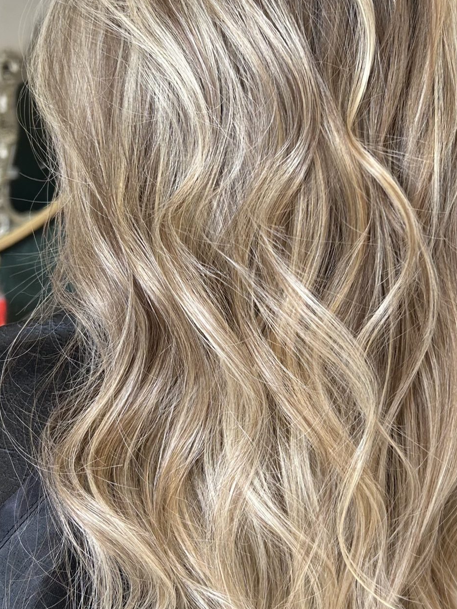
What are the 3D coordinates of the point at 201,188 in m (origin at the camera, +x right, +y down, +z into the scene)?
(-0.02, -0.07, 0.53)

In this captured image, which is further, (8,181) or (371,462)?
(8,181)

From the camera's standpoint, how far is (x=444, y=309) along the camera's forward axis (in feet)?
1.90

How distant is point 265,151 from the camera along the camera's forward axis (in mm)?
523

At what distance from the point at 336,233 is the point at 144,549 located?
24 cm

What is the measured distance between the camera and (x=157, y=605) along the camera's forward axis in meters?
0.53

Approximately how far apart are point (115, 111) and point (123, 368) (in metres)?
0.17

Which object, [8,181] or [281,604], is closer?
[281,604]

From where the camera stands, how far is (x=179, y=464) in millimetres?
534

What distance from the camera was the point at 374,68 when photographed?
0.53 metres

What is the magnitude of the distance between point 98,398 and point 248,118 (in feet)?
0.66

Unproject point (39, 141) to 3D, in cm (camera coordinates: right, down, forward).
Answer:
(-31, -27, 137)

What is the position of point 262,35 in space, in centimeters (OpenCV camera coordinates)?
(2, -17, 51)

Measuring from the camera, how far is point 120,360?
1.77 feet

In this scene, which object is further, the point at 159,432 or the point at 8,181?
the point at 8,181

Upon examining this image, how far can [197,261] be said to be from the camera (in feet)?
1.75

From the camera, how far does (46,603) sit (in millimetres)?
498

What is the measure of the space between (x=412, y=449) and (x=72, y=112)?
0.34 metres

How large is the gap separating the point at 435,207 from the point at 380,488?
20cm

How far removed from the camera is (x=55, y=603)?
1.65 ft

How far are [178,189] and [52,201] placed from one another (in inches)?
37.1
